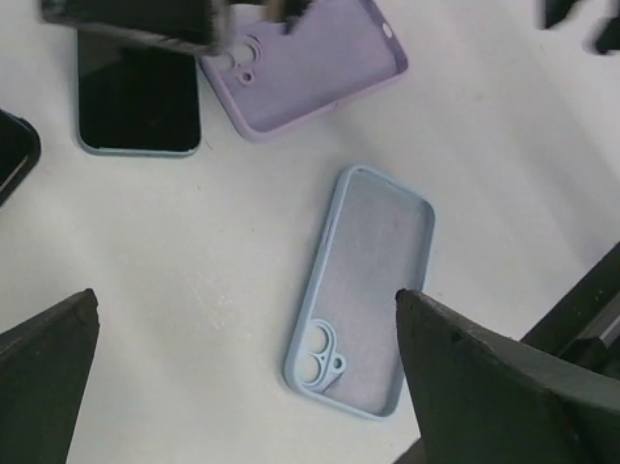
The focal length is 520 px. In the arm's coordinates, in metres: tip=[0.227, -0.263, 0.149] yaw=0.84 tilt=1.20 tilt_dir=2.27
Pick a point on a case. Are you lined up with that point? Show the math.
Case: pixel (344, 359)
Going straight down, the gripper lands at: (158, 328)
Gap right in the image ≈ 0.112 m
Gap up in the image ≈ -0.015 m
Image right, in the arm's axes = (cos(yaw), sin(yaw)) = (cos(0.84), sin(0.84)) = (0.667, 0.745)
Image up, in the arm's axes = (-sin(yaw), cos(yaw)) = (-0.745, 0.667)
Move = gap right × image right + gap up × image up = 0.112 × (0.667, 0.745) + (-0.015) × (-0.745, 0.667) = (0.086, 0.073) m
Goal = tip + move = (0.227, -0.263) + (0.086, 0.073) = (0.313, -0.190) m
Distance to move = √(0.086² + 0.073²) = 0.113 m
Lined up (within 0.02 m)? 0.113 ≥ 0.02, so no
